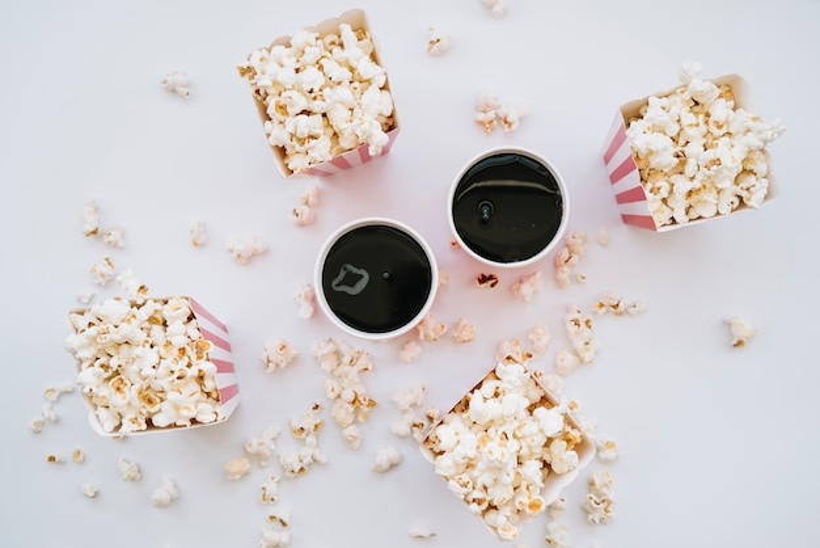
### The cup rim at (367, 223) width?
Approximately 3.5 inches.

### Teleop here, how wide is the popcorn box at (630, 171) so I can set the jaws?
Approximately 4.0 inches.

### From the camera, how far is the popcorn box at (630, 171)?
Approximately 27.2 inches.

